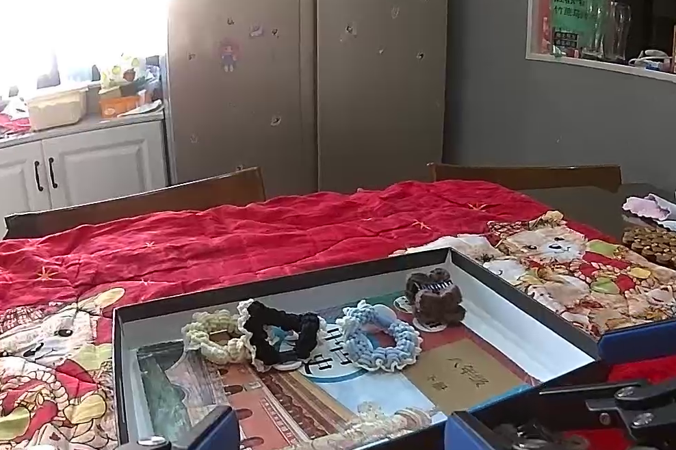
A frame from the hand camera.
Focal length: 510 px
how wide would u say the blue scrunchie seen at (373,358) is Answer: My estimate is 61mm.
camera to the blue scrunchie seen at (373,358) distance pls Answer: Close to 366mm.
